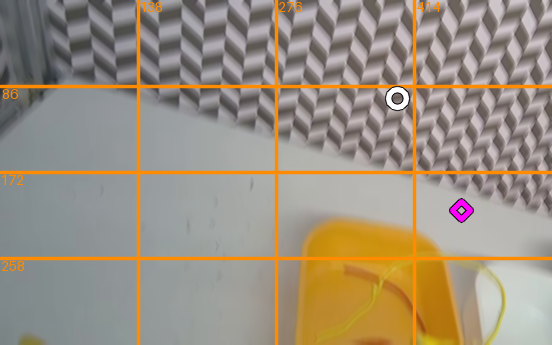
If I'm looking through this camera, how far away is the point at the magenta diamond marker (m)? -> 0.664 m
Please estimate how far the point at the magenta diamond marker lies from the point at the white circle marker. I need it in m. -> 0.210 m
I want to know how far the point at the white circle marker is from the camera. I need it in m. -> 0.632 m
